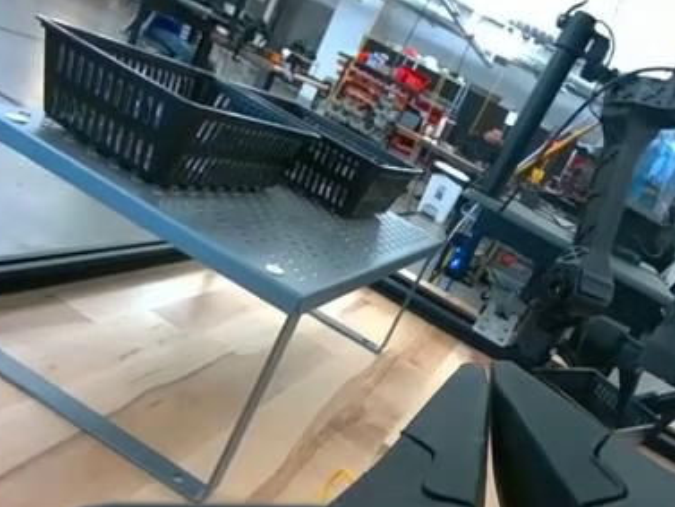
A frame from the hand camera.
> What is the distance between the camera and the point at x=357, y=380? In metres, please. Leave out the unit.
0.533
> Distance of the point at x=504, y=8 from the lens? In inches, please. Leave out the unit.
137.6
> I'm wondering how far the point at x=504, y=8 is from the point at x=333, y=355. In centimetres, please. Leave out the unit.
349.6
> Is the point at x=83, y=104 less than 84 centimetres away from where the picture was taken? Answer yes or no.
Yes
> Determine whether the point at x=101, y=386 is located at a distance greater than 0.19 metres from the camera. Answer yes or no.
Yes
